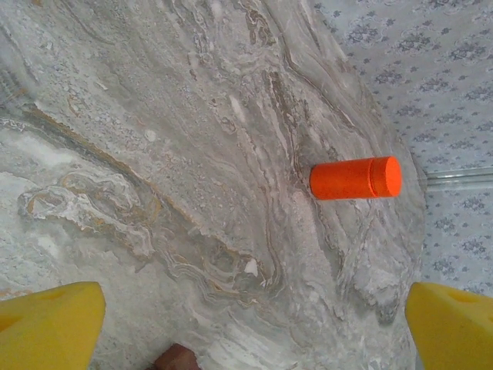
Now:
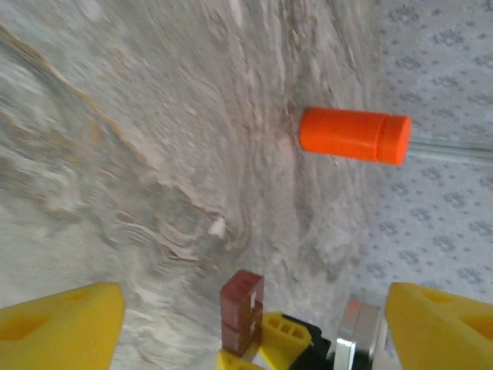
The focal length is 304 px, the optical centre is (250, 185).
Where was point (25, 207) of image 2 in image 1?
[122, 253]
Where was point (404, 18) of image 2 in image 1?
[389, 78]
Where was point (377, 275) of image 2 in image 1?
hidden
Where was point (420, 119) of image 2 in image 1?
[443, 155]
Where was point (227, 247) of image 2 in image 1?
[263, 284]
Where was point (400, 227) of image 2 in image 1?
[456, 264]
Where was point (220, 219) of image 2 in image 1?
[253, 260]
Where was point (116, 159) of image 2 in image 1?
[172, 220]
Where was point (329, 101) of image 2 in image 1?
[334, 157]
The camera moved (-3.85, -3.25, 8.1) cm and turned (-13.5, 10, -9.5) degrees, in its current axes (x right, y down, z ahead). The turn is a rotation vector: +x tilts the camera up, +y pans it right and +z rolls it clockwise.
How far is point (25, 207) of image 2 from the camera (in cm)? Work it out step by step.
Same point in image 1: (122, 253)
Lens distortion: small
With the camera's turn undone = (122, 253) rotated by (13.5, -10, 9.5) degrees = (52, 155)
Disparity in y = 155 - 207 = -52 px
Pixels from centre = 155 - 185 = -30 px
Depth = (focal length · move down - pixels from centre · move ahead) / disparity = (304 · (-3.25) - (-30) · 8.1) / (-52) = (-988 - (-243)) / (-52) = -745 / (-52) = 14.3 cm
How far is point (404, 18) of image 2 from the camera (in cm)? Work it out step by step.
Same point in image 1: (389, 78)
Lens distortion: small
With the camera's turn undone = (389, 78) rotated by (13.5, -10, 9.5) degrees = (362, 22)
Disparity in x = 362 - 404 = -42 px
Pixels from centre = 362 - 250 = 112 px
Depth = (focal length · move right - pixels from centre · move ahead) / disparity = (304 · (-3.85) - 112 · 8.1) / (-42) = (-1170.4 - 907.2) / (-42) = -2077.6 / (-42) = 49.5 cm
